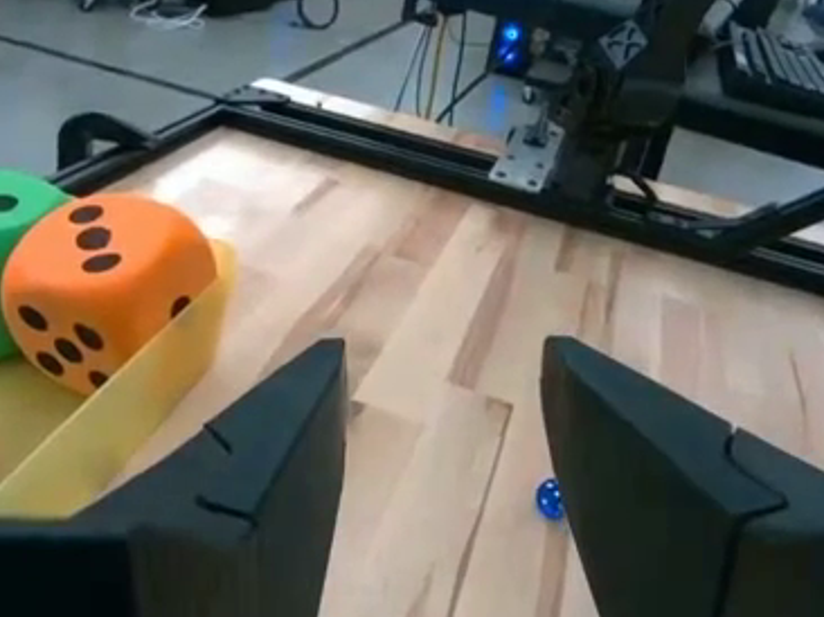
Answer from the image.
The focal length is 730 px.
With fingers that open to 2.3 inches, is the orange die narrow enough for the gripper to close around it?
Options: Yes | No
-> No
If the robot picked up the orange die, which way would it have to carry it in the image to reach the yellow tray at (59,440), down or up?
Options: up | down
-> down
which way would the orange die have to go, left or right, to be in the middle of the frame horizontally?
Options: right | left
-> right
